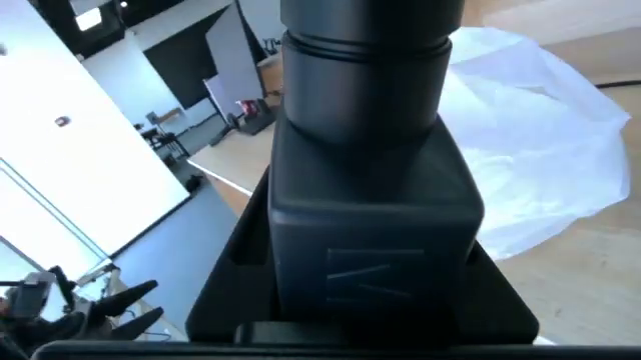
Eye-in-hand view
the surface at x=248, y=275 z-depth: 3 in
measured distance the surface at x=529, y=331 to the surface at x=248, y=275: 2 in
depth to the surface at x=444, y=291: 3 in
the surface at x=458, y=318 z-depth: 3 in
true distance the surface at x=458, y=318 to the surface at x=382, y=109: 2 in
